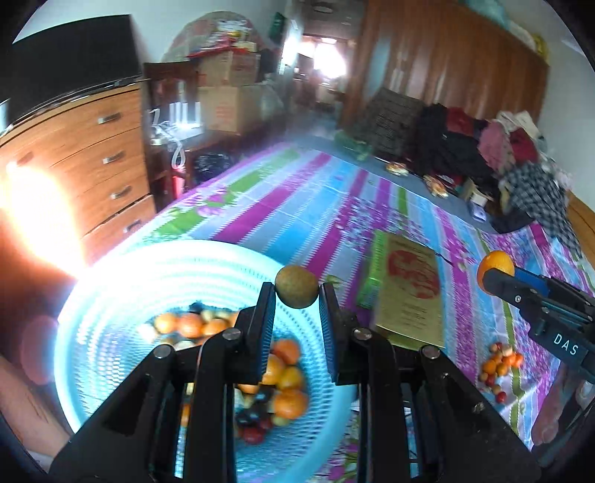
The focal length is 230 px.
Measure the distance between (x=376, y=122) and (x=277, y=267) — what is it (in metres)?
1.83

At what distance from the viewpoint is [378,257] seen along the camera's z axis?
0.42 meters

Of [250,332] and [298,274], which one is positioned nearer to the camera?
[250,332]

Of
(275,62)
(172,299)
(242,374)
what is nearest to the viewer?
(242,374)

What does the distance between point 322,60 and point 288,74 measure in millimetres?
389

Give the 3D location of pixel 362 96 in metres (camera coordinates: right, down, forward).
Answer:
(0.608, -1.248, 1.701)

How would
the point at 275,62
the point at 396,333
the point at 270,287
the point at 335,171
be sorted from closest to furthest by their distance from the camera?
the point at 270,287 < the point at 396,333 < the point at 335,171 < the point at 275,62

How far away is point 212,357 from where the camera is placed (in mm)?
65

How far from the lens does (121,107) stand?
63.5 cm

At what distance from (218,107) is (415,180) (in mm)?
1302

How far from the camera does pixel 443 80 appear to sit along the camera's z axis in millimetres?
1308

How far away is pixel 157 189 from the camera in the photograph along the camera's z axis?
117.8 centimetres

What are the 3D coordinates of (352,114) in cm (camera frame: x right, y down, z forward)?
(53.0, -110.5, 181.4)

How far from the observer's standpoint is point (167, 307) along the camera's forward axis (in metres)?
0.31

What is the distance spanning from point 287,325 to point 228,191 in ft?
1.45

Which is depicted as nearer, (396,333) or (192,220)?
(396,333)

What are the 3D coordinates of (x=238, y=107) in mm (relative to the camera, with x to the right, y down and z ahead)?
(-359, -846, 1298)

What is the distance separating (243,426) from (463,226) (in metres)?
1.09

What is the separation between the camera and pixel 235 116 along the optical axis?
131.9 centimetres

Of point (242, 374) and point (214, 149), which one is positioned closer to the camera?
point (242, 374)

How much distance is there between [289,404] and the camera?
20.6 cm

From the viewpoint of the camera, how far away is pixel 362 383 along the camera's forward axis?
6.2 centimetres

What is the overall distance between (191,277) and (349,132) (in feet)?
6.25
